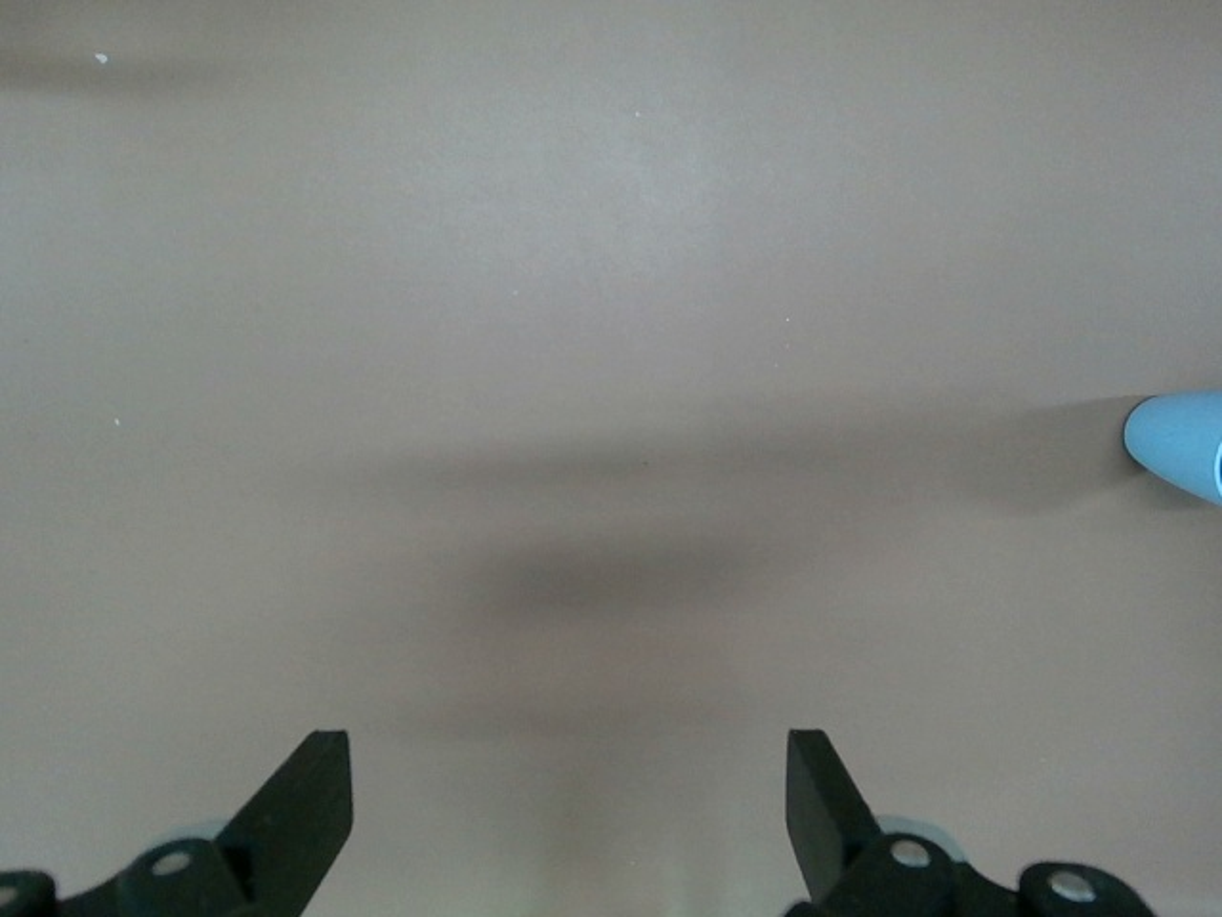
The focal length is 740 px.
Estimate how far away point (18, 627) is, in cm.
58.6
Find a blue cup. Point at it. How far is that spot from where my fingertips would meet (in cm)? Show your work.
Where the fingertips would meet: pixel (570, 746), depth ≈ 16.4 cm
Blue cup: pixel (1173, 430), depth ≈ 49.7 cm
Forward = object depth − fingertip depth = 49.7 − 16.4 = 33.3 cm
Right of the fingertips ≈ 38.8 cm
Down from the fingertips ≈ -8.7 cm
Straight-line distance = √(forward² + right² + down²) = √(33.3² + 38.8² + (-8.7)²) = 51.9 cm
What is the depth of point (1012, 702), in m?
0.610
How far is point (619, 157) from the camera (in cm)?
49.9
